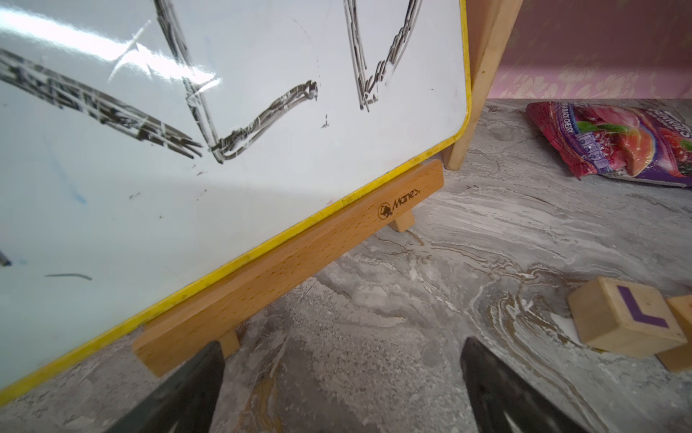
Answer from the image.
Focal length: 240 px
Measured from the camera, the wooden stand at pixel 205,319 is 10.9 cm away.
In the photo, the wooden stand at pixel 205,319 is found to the left of the gripper.
